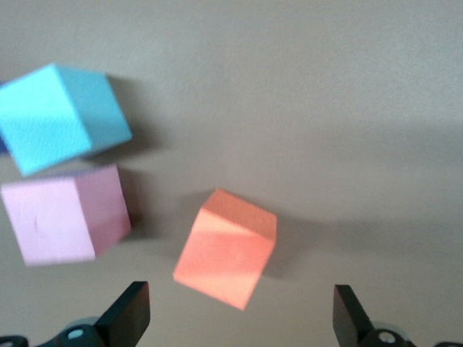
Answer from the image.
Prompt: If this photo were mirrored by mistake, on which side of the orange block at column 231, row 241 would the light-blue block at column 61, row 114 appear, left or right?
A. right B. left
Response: A.

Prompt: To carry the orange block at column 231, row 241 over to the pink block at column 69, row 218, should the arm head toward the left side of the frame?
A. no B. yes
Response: B.

